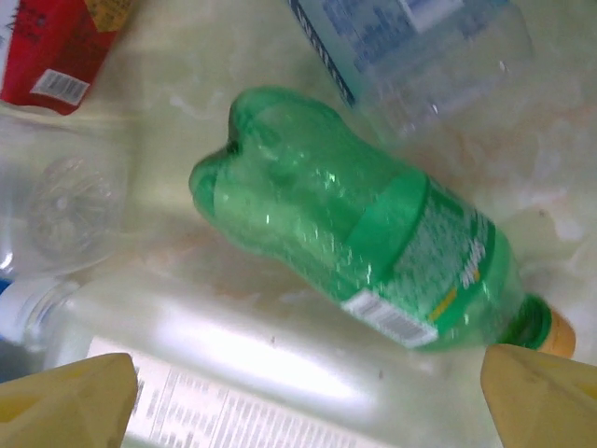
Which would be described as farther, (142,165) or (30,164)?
(142,165)

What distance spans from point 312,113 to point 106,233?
12.4cm

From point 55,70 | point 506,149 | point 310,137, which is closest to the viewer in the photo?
point 310,137

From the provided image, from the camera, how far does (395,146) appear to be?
16.7 cm

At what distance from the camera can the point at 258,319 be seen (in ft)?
0.607

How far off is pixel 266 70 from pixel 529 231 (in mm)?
143

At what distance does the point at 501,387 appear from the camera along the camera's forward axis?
84 mm

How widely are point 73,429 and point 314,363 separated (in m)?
0.123

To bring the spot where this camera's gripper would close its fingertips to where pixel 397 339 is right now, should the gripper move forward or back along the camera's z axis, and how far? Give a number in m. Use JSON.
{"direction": "forward", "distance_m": 0.039}

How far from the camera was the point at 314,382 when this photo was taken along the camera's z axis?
0.173 m

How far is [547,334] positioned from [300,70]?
0.493ft

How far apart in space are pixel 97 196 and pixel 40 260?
4.0 centimetres

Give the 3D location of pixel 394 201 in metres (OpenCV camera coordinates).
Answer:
(0.030, -0.008, 0.116)

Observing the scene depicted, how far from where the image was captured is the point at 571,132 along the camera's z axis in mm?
159

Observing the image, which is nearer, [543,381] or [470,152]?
[543,381]

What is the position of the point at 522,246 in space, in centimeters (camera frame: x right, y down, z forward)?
(10.4, 1.0, 16.8)

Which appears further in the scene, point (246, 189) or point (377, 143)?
point (377, 143)

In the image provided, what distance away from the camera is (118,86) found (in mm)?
174

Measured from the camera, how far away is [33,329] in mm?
151

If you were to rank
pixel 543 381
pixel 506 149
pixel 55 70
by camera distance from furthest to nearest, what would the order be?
1. pixel 506 149
2. pixel 55 70
3. pixel 543 381

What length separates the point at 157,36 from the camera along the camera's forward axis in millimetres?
169

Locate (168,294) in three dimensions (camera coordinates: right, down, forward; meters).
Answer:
(-0.069, 0.036, 0.187)

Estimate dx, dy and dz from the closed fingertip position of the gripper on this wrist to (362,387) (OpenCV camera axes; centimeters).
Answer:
(2.9, 4.5, 8.8)

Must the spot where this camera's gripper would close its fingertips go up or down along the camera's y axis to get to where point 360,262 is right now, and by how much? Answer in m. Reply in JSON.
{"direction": "up", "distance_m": 0.024}

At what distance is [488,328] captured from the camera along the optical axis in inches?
5.10

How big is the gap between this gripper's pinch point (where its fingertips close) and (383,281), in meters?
0.039

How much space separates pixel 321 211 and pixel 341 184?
11 mm
